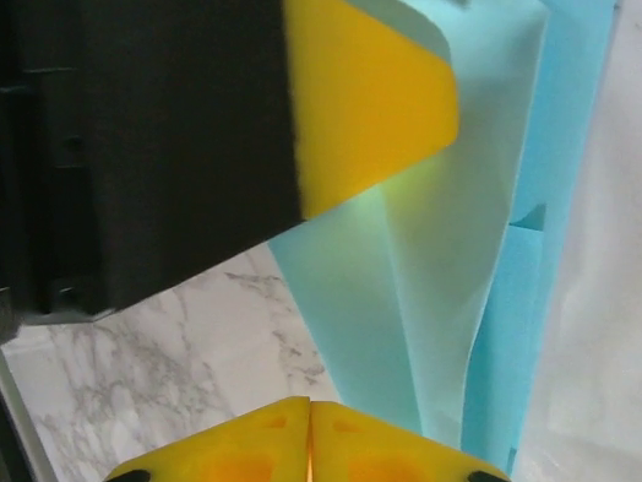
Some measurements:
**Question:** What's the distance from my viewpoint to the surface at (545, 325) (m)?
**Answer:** 0.100 m

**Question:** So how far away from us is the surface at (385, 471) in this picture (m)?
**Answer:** 0.072 m

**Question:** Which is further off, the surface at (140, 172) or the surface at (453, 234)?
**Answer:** The surface at (453, 234)

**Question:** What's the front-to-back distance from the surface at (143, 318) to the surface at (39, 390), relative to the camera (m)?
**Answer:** 0.082 m

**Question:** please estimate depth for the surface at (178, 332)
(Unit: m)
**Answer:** 0.186 m

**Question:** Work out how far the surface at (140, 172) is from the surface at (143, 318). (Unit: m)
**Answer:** 0.145 m

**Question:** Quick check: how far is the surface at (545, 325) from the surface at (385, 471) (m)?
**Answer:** 0.049 m

